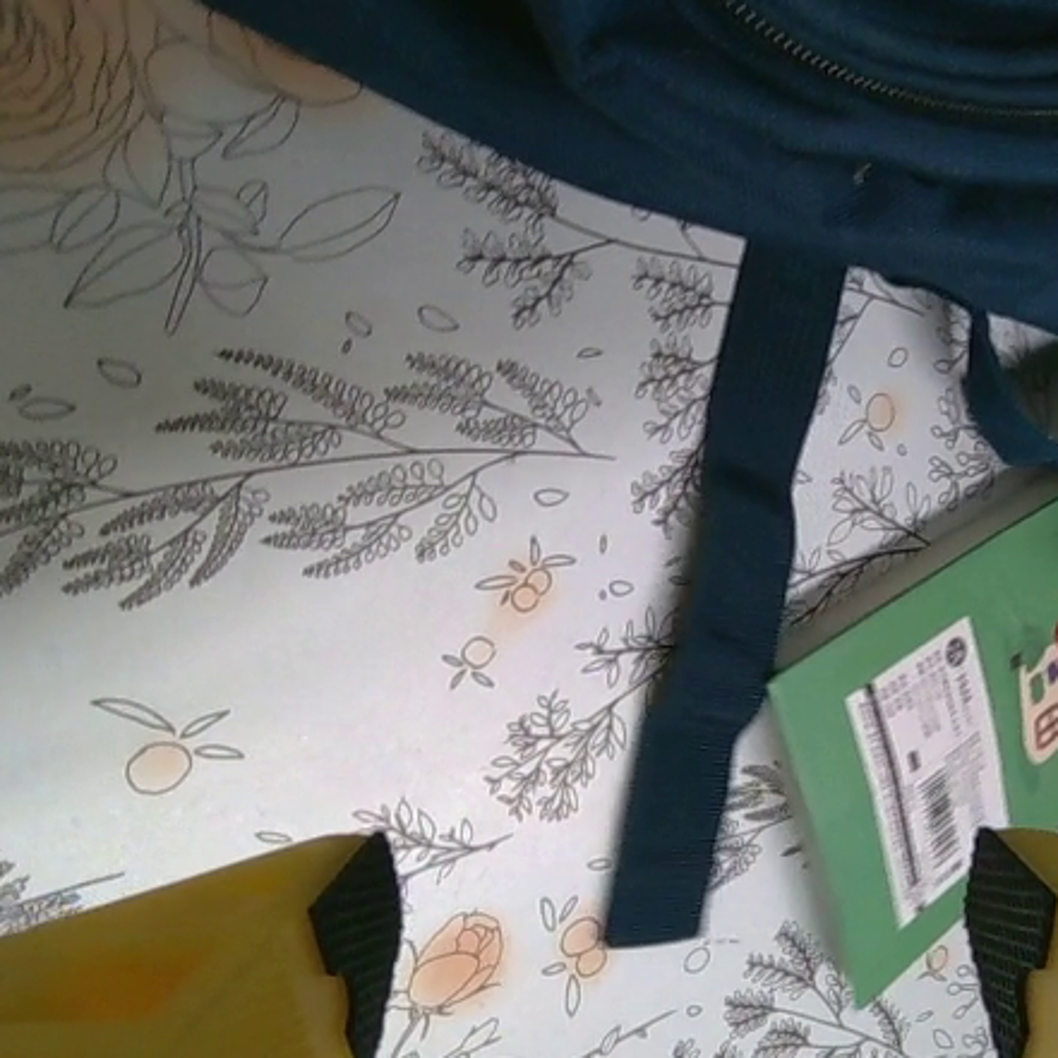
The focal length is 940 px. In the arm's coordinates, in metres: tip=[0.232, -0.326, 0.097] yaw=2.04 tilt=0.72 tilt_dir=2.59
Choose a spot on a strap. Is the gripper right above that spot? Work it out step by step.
Strap: at (716, 629)
Going straight down, the gripper lands at: (403, 700)
Gap right in the picture ≈ 0.063 m
Gap up in the picture ≈ 0.005 m
Picture right, in the arm's axes = (cos(yaw), sin(yaw)) = (cos(2.04), sin(2.04)) = (-0.452, 0.892)
Picture up, in the arm's axes = (-sin(yaw), cos(yaw)) = (-0.892, -0.452)
Move = gap right × picture right + gap up × picture up = 0.063 × (-0.452, 0.892) + 0.005 × (-0.892, -0.452) = (-0.033, 0.054) m
New position = tip + move = (0.232, -0.326) + (-0.033, 0.054) = (0.199, -0.272) m
Length of the move = √((-0.033)² + 0.054²) = 0.063 m
Lined up (within 0.02 m)? 0.063 ≥ 0.02, so no
